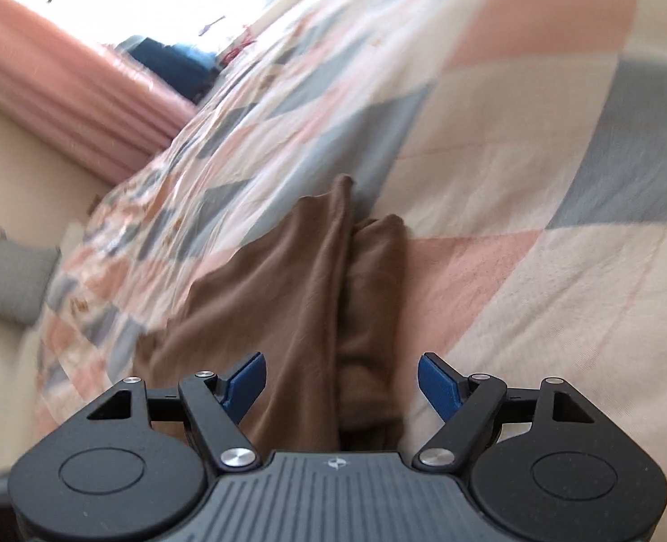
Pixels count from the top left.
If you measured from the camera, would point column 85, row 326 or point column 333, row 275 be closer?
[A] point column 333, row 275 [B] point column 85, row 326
[A]
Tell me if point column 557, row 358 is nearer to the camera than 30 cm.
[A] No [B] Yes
[B]
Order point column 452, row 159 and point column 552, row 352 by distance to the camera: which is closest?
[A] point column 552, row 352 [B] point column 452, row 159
[A]
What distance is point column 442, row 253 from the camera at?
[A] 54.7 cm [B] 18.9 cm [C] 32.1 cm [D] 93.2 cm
[B]
